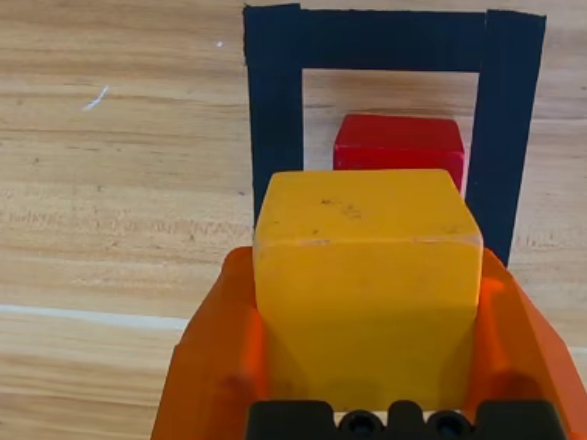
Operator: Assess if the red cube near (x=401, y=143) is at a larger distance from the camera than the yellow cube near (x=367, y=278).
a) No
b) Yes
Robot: b)
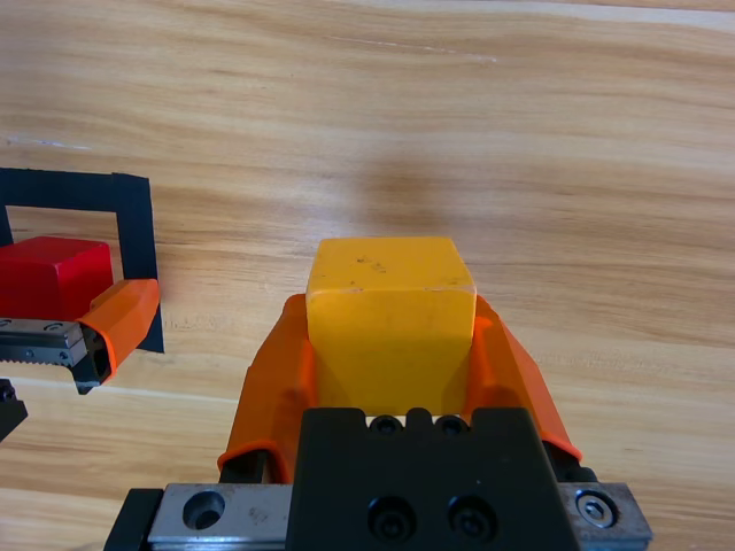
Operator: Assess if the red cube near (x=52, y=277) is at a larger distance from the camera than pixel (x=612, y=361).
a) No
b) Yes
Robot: a)
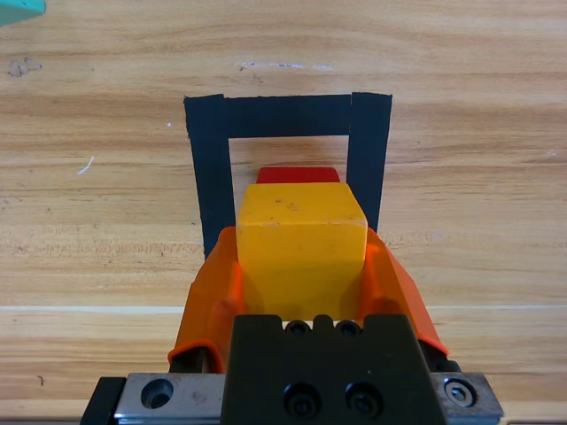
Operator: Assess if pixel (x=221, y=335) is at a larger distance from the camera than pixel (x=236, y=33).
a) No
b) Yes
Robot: a)
